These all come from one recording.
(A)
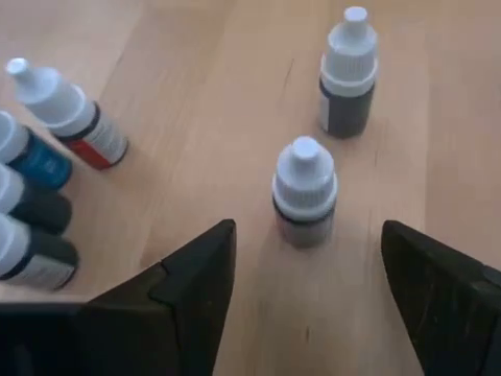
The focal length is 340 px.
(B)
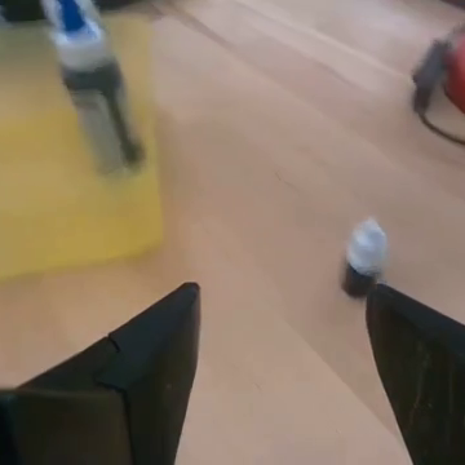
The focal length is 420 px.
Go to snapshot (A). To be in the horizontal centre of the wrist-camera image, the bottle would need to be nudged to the right.
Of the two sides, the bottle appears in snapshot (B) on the left.
